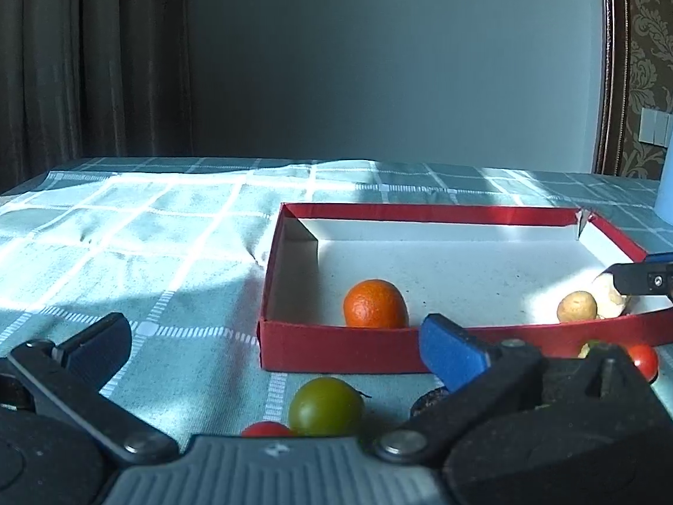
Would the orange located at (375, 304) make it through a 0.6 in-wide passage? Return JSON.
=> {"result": false}
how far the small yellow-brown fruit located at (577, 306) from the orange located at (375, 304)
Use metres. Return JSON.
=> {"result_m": 0.148}
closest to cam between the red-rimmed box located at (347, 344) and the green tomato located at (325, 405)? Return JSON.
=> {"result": "green tomato"}
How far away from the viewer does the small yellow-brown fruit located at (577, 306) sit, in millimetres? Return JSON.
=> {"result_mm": 236}
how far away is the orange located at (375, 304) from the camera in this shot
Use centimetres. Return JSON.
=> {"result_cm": 22.5}
